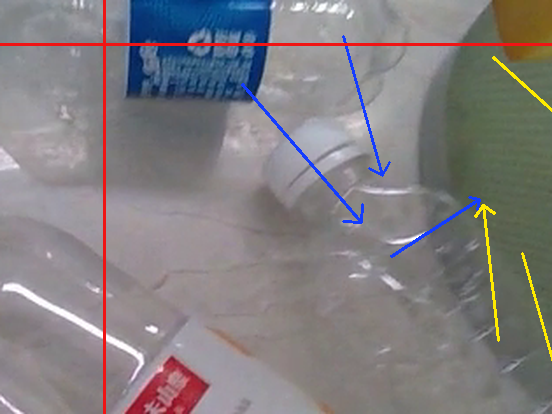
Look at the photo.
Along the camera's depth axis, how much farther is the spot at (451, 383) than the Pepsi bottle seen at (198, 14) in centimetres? around 3.7 cm
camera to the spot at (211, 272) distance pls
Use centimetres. around 22.5 cm
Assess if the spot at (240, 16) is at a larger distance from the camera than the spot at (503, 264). no
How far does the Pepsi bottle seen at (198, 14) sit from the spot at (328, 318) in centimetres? around 10.5 cm
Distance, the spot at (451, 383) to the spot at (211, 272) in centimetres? around 9.2 cm
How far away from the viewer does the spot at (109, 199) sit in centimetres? around 22.3 cm
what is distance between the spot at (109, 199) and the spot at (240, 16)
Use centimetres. around 7.0 cm
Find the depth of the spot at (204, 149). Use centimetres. around 24.4 cm
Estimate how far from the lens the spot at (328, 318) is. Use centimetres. around 23.3 cm
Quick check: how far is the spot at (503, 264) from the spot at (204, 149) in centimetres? around 11.2 cm
